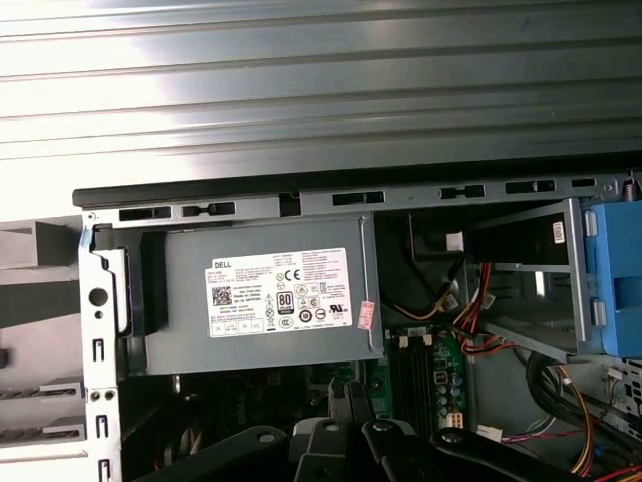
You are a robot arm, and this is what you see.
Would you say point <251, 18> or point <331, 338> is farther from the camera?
point <251, 18>

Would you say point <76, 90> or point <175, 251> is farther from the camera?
point <76, 90>

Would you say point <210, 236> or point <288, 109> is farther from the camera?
point <288, 109>

